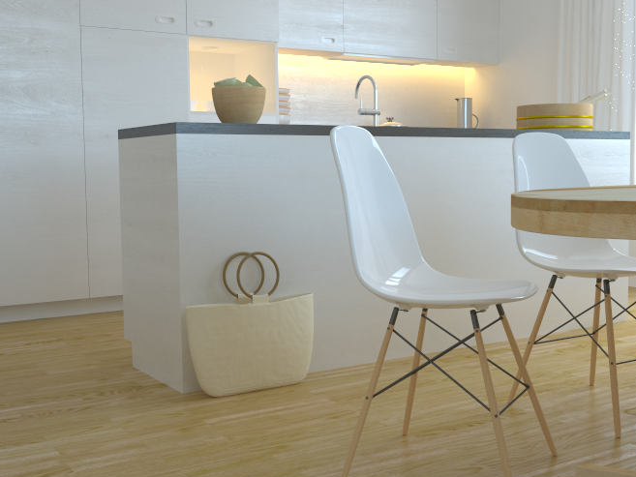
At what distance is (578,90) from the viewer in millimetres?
5677

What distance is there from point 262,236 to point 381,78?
3433 millimetres

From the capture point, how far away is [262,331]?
3011 mm

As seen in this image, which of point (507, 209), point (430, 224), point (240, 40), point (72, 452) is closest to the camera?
point (72, 452)

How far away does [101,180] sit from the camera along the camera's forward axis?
4.66m

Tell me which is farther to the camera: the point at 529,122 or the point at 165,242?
the point at 529,122

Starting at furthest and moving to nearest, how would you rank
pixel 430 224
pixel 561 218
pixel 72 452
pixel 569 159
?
pixel 430 224 > pixel 569 159 > pixel 72 452 > pixel 561 218

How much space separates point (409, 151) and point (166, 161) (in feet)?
3.35

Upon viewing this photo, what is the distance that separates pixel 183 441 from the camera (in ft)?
8.20

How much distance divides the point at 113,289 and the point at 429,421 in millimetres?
2567

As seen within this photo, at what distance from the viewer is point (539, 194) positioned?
1745 mm

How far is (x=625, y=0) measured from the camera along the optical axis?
209 inches

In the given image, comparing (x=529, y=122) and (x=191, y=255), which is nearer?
(x=191, y=255)

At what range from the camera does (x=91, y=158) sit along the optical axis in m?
4.63

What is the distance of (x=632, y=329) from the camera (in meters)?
4.06

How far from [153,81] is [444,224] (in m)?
2.03

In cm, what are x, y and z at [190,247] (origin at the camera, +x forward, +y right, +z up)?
(301, -45, -3)

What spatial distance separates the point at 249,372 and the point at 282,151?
816mm

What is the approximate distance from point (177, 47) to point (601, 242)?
281 cm

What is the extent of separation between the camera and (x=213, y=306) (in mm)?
2934

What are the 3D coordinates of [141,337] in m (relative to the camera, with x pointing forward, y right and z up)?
(3.35, -0.68, -0.38)

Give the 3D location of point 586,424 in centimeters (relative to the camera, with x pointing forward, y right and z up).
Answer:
(259, 82, -57)

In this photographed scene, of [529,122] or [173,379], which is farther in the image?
[529,122]
